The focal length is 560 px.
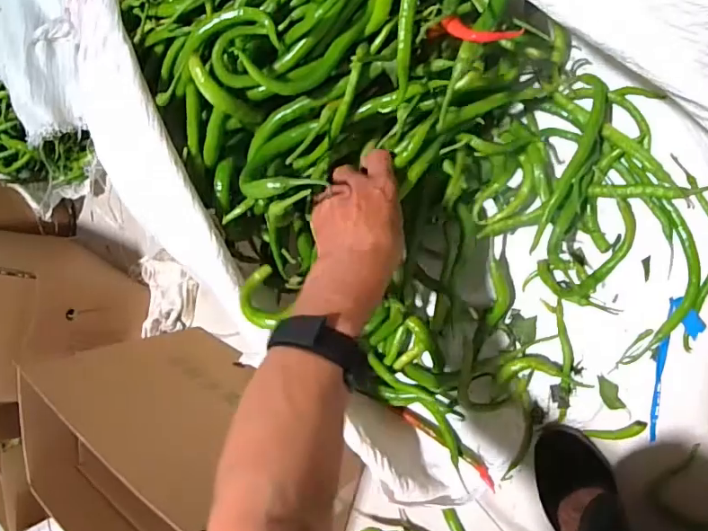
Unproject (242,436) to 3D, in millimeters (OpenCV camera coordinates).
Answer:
(-70, 97, 314)

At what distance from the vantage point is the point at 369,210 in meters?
0.445

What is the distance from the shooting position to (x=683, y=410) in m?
0.499

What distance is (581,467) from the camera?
1.800 ft

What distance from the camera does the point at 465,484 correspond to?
620mm

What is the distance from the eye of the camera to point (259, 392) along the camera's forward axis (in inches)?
13.30

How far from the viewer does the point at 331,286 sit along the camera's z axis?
39.2cm

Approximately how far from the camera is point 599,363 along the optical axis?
0.537 meters

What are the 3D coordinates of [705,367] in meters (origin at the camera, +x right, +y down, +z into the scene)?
(0.362, 0.108, 0.487)

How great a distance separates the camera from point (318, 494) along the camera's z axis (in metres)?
0.306

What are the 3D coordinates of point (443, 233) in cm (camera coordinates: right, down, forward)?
(9.5, -3.4, 58.4)

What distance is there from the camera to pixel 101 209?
99.0 cm
